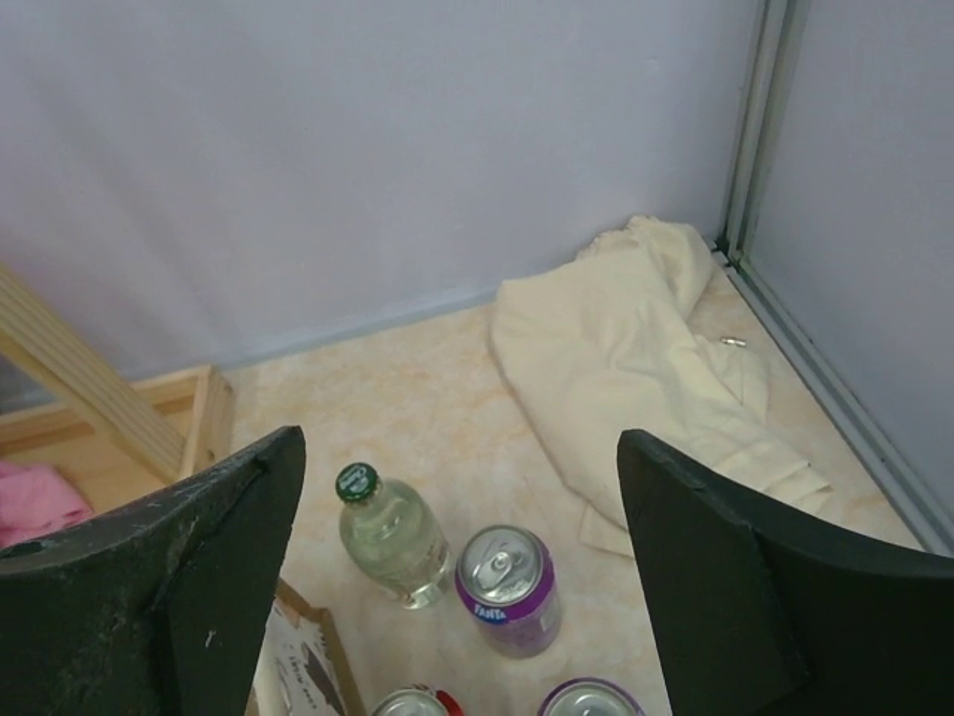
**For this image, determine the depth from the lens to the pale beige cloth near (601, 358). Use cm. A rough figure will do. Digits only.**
54

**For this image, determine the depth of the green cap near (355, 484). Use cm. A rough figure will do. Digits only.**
36

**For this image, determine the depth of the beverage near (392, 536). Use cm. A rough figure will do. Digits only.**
39

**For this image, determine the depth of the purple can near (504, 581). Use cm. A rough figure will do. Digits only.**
36

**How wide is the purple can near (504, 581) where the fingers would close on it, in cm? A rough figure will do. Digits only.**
6

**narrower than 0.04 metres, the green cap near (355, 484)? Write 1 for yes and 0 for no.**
1

